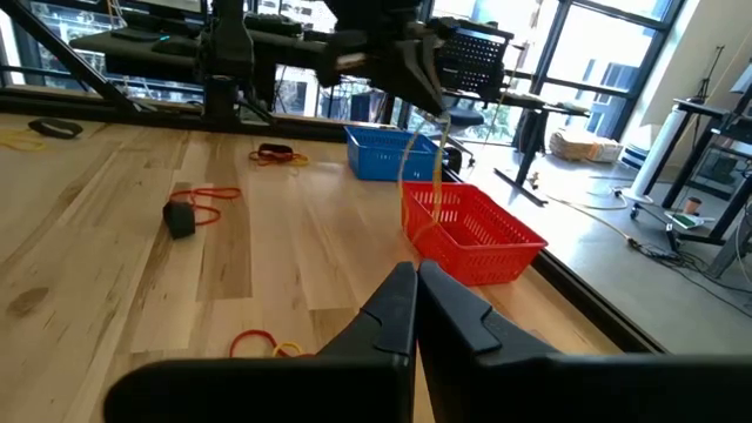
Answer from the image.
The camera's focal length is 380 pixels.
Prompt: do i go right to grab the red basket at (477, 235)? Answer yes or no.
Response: Yes

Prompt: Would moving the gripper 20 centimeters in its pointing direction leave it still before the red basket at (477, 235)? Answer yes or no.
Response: Yes

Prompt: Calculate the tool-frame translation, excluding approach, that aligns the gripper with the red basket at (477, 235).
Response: Right: 10.7 centimeters, down: 14.0 centimeters

